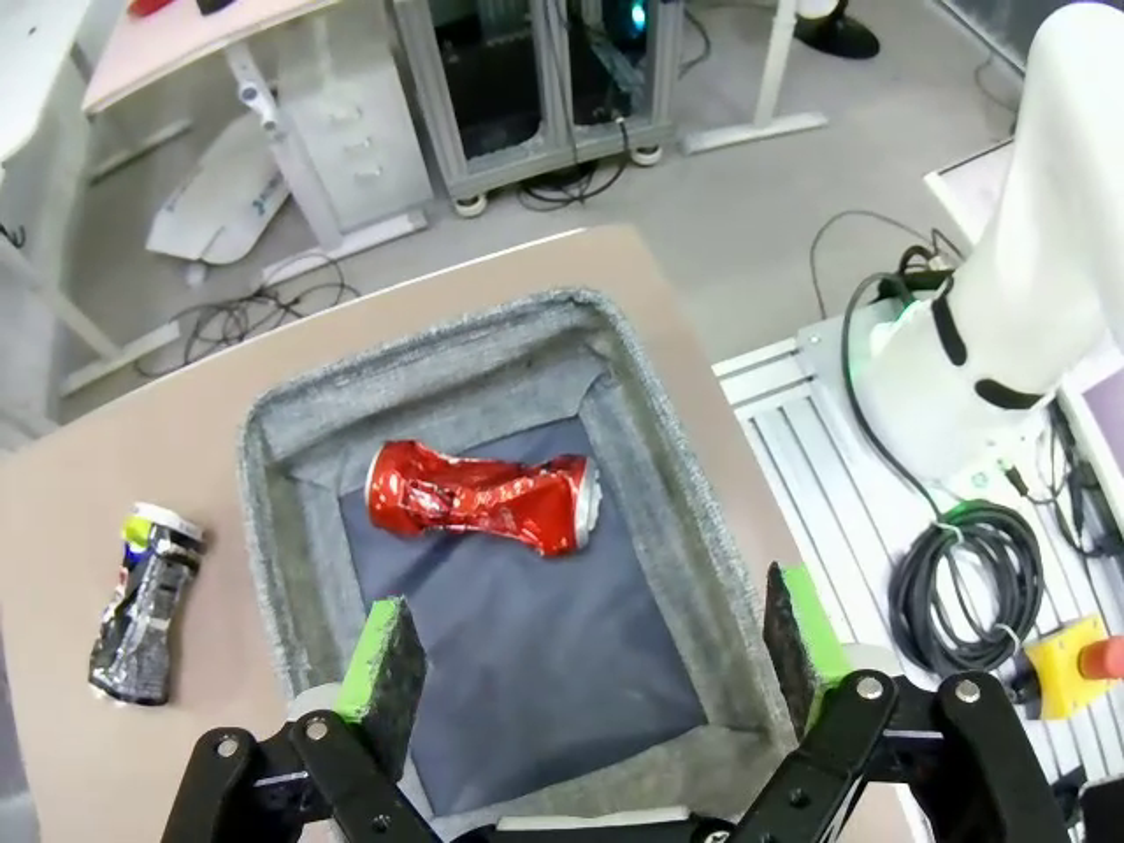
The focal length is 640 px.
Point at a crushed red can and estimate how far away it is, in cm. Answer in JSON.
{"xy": [476, 497], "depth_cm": 33.6}
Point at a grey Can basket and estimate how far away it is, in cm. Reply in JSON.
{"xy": [264, 511], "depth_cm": 31.2}
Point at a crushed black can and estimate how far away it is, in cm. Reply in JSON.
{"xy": [150, 596], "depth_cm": 32.3}
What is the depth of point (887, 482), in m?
0.51
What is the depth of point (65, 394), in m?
1.40
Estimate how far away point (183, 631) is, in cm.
35.7
